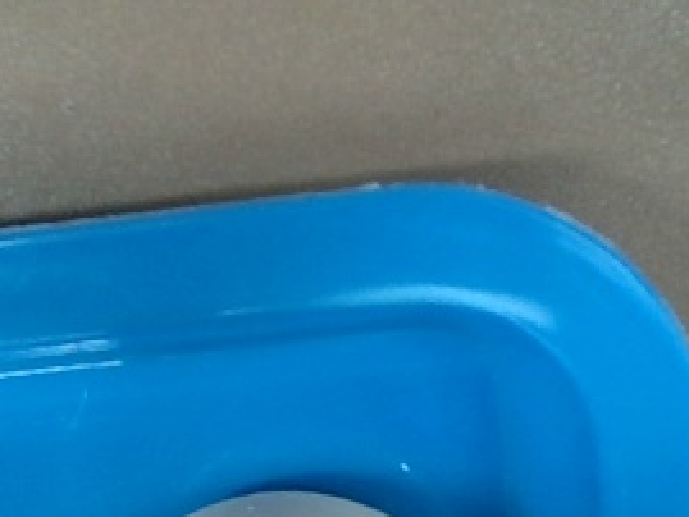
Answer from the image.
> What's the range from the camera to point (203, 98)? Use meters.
0.149 meters from the camera.
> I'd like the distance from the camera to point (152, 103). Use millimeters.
149 millimeters or so.
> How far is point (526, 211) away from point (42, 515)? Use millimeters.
Approximately 95 millimeters.
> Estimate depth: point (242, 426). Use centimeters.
15.4 centimeters from the camera.
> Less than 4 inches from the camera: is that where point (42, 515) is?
No.
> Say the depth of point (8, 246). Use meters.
I'd say 0.121 meters.
